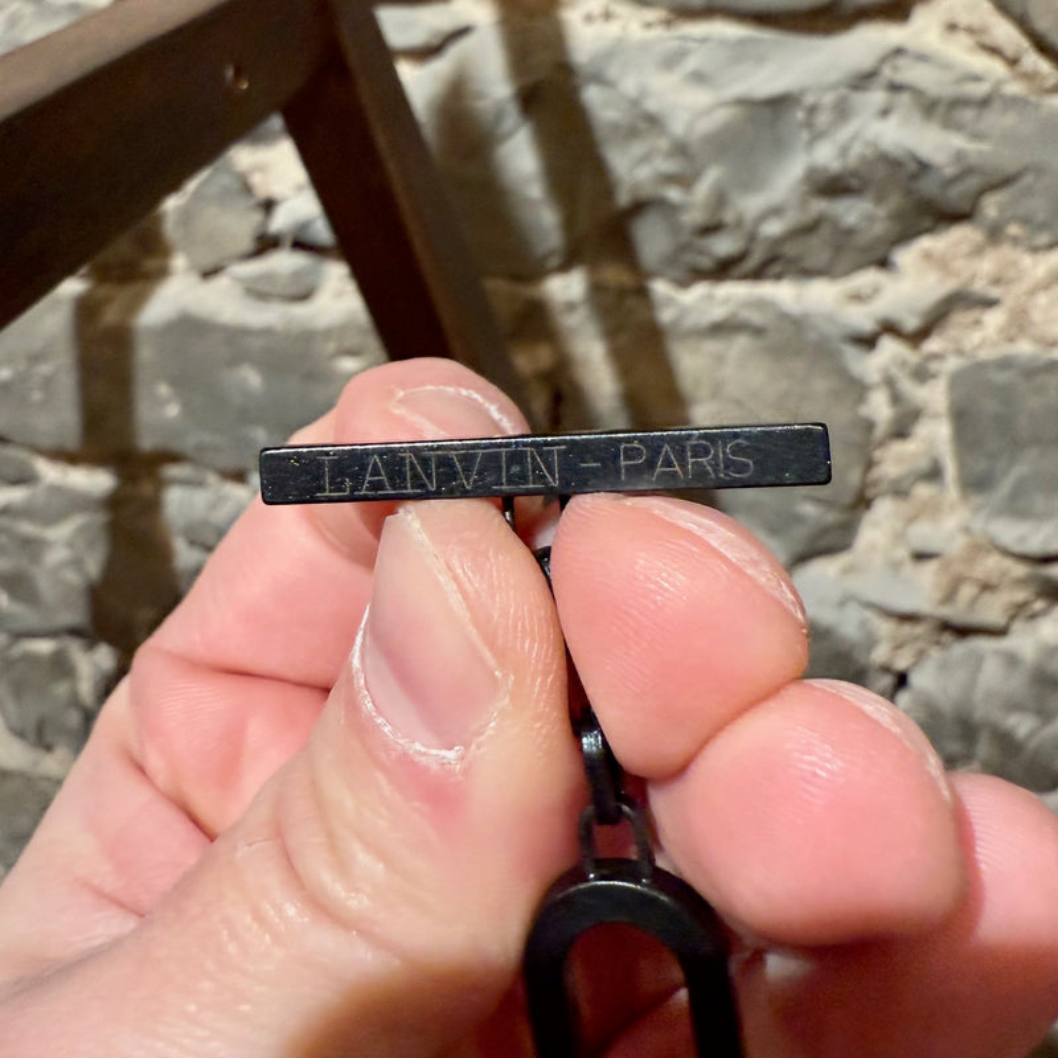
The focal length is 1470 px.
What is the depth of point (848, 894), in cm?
8.8
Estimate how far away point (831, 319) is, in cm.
13.9
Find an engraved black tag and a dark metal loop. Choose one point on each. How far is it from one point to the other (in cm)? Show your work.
Engraved black tag: at (550, 463), depth ≈ 9.4 cm
Dark metal loop: at (601, 770), depth ≈ 9.3 cm
Offset across the image ≈ 2.0 cm
Depth offset = 9.4 - 9.3 = 0.1 cm
Distance = √(offset across the image² + depth offset²) = √(2.0² + 0.1²) = 2.0 cm
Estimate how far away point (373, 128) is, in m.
0.13
